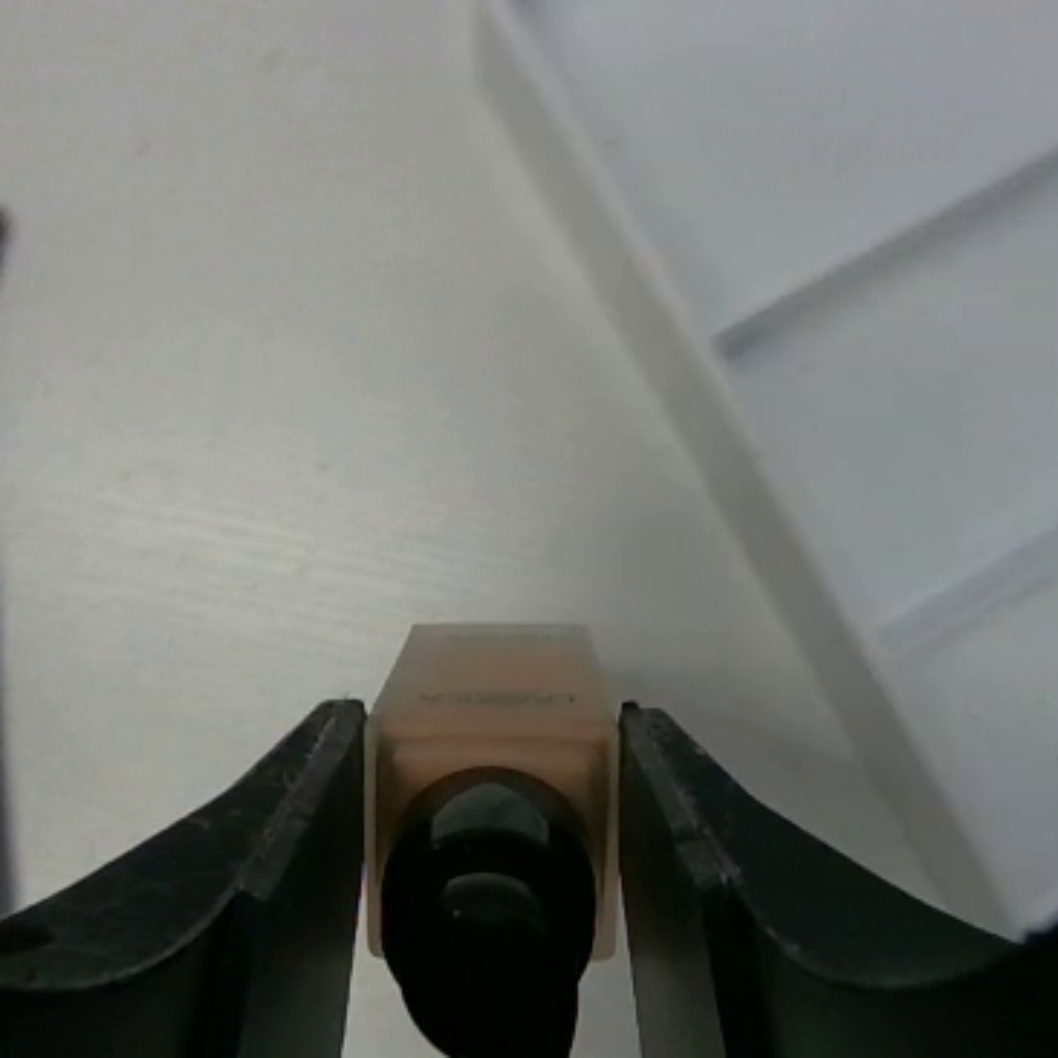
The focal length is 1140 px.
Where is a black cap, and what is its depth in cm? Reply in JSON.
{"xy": [489, 886], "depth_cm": 10.8}
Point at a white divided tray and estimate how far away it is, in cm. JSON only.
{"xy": [992, 206], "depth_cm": 28.2}
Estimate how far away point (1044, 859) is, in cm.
27.3
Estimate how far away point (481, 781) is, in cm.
12.6
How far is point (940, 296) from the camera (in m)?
0.281
